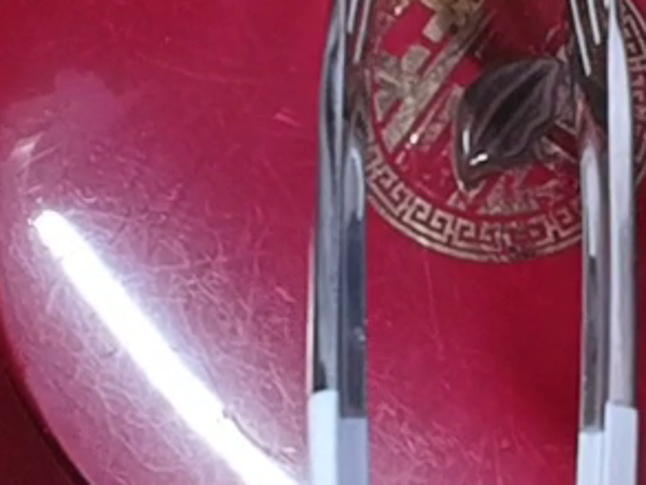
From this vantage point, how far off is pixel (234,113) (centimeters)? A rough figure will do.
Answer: 16 centimeters
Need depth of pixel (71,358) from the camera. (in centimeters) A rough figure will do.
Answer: 18 centimeters
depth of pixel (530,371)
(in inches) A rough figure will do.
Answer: 6 inches
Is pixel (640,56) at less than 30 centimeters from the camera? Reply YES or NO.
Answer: YES
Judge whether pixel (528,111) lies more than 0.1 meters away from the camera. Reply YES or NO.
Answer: YES
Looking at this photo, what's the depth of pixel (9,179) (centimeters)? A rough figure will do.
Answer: 18 centimeters
